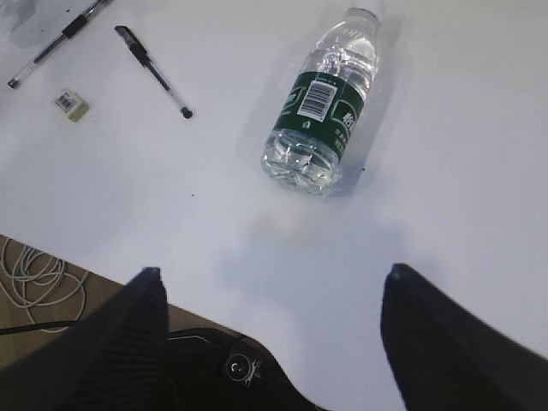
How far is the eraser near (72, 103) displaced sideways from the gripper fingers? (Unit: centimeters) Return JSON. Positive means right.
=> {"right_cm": -19.9}
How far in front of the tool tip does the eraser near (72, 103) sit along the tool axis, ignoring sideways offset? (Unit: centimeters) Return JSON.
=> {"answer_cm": 34.0}
